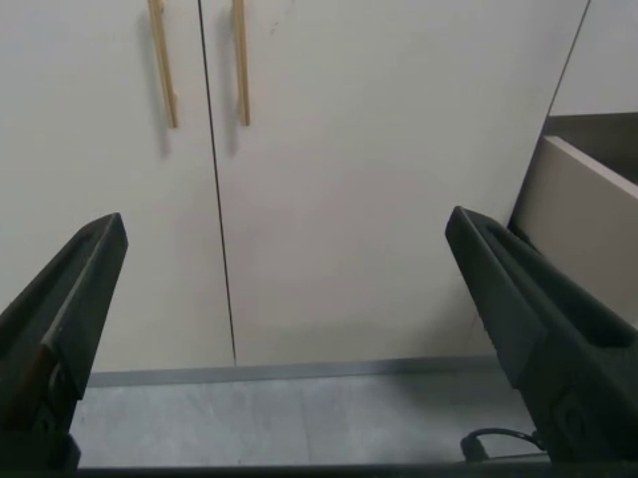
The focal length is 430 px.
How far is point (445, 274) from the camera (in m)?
0.657
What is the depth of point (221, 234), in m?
0.589
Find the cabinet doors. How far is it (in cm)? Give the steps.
Pixel: (366, 173)
Endpoints: (219, 182), (521, 182)
Size in the image = 521 - 219 = 302 px
Real size ~ 40.4 cm
Distance = focal length * real size / size in the image = 430 * 40.4 / 302 = 57.5 cm
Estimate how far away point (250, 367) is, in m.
0.790
